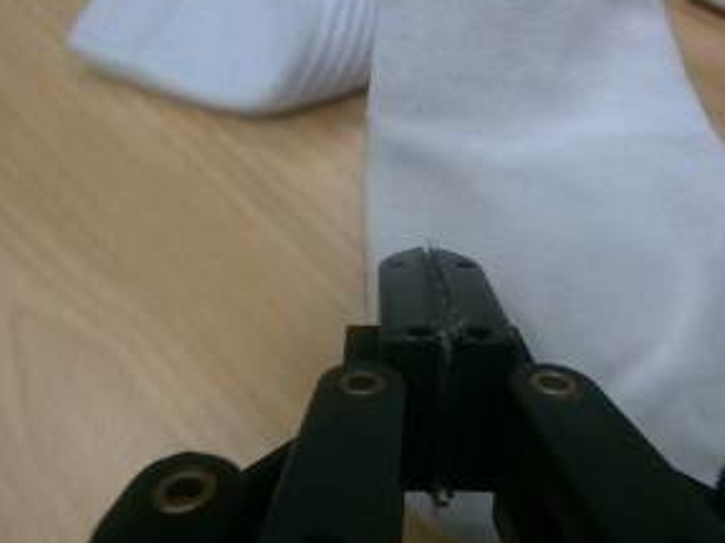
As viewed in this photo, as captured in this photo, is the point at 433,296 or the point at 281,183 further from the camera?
the point at 281,183

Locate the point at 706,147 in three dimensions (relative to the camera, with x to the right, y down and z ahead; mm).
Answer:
(81, -29, 127)

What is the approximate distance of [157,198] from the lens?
130mm

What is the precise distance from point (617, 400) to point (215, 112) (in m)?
0.111

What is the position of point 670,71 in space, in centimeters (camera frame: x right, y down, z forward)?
(7.7, -5.0, 13.6)

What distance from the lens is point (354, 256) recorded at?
0.400 ft

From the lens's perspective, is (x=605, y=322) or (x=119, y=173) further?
(x=119, y=173)

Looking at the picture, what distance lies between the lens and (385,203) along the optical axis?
0.399 ft

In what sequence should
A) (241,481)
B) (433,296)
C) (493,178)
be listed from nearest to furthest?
(241,481)
(433,296)
(493,178)

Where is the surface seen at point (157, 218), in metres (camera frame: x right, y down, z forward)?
(-0.047, -0.012, 0.128)

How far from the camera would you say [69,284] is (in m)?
0.122

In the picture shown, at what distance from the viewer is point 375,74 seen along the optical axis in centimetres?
13.6

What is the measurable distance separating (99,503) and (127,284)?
0.147 feet

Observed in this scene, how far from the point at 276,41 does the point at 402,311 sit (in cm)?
9.5

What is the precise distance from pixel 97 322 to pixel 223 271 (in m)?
0.029

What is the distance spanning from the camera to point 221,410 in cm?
11.0

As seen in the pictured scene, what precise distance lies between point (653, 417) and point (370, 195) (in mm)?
73

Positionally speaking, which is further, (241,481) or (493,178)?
(493,178)

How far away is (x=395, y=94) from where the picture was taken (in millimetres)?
132

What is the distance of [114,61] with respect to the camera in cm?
14.1

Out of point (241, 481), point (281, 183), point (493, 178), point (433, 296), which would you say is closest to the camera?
point (241, 481)

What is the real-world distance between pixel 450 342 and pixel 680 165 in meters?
0.085

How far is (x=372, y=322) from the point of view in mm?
110
